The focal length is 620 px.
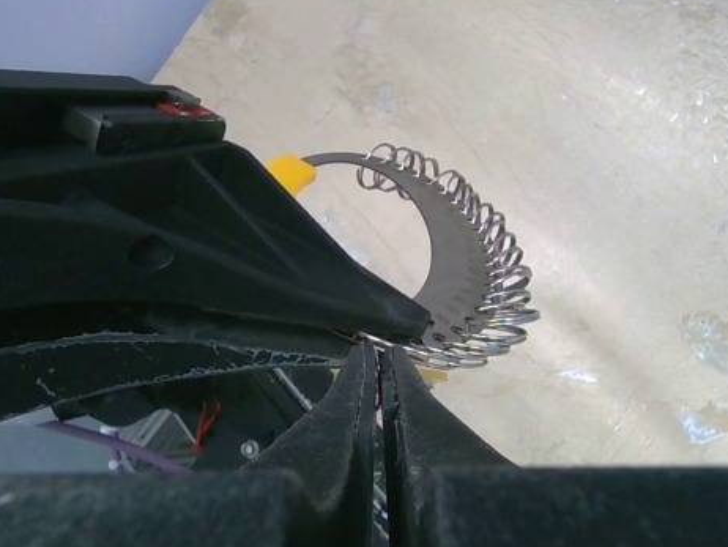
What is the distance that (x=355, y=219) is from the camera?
1.550 ft

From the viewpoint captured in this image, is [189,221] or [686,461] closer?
[189,221]

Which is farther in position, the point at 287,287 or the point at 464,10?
the point at 464,10

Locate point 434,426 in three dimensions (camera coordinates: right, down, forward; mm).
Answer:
(11, 23, 93)

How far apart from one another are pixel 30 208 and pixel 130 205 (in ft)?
0.13

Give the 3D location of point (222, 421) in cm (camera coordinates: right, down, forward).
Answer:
(-11.0, 11.5, 48.1)

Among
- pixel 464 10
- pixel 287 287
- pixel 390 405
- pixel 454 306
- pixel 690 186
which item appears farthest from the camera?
pixel 464 10

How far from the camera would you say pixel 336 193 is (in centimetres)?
48.5

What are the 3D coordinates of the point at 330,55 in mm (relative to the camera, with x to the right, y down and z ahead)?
(-28, -179, 517)

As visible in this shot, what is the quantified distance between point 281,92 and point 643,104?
0.954ft

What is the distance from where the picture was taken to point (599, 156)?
395mm

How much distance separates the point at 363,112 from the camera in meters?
0.49

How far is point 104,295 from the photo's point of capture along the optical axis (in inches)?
5.14

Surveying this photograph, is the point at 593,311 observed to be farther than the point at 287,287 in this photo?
Yes

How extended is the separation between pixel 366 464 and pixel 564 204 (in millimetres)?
351

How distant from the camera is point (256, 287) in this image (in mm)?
148

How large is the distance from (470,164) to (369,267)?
0.339 feet

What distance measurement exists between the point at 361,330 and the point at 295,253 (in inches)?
1.09

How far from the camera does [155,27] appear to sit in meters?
0.61

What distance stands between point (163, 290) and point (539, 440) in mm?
301

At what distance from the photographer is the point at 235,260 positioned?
0.15m

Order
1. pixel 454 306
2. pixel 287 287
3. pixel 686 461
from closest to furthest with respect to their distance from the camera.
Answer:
pixel 287 287 < pixel 454 306 < pixel 686 461

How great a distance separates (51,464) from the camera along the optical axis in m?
0.56
